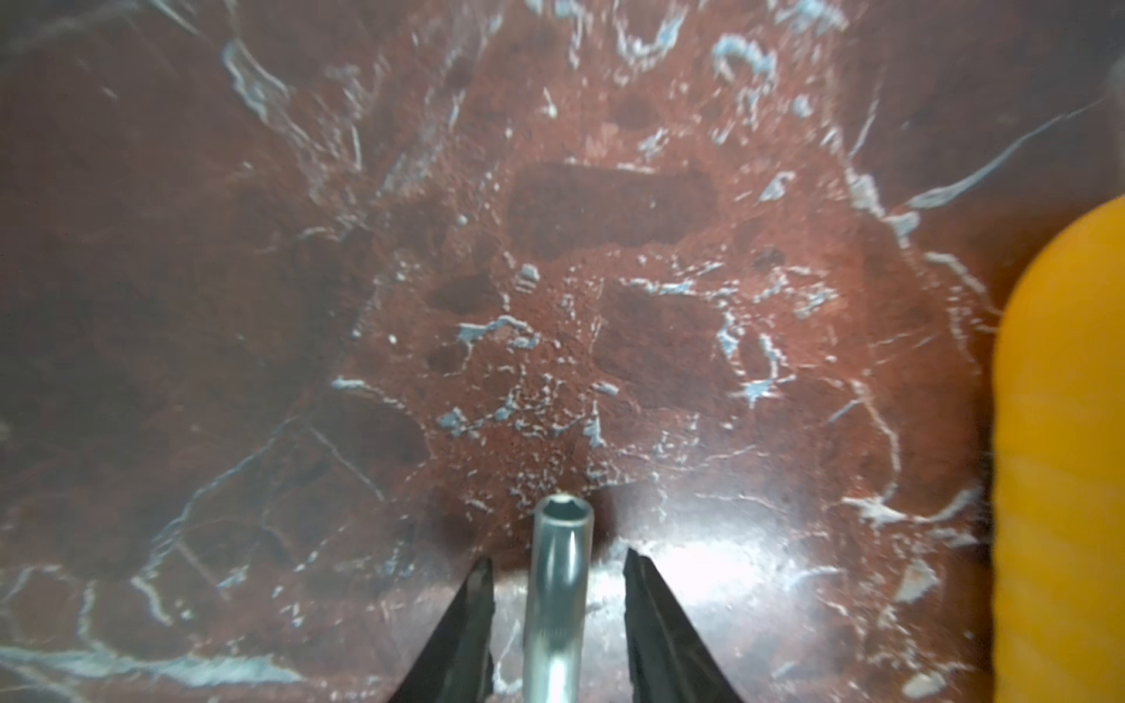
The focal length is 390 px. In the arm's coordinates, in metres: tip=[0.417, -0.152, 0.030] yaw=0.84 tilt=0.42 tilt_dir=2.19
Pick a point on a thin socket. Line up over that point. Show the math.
Thin socket: pixel (564, 514)
Spot straight below the gripper: (562, 572)
Error right in the image ≈ 0.001 m
Error up in the image ≈ 0.013 m
Image right, in the arm's axes = (cos(yaw), sin(yaw)) = (cos(0.84), sin(0.84)) = (0.667, 0.745)
Image up, in the arm's axes = (-sin(yaw), cos(yaw)) = (-0.745, 0.667)
Move = error right × image right + error up × image up = 0.001 × (0.667, 0.745) + 0.013 × (-0.745, 0.667) = (-0.009, 0.009) m
Target = tip + move = (0.417, -0.152) + (-0.009, 0.009) = (0.408, -0.143) m
Distance to move = √((-0.009)² + 0.009²) = 0.013 m
Lined up to begin with (within 0.02 m)? 0.013 < 0.02, so yes
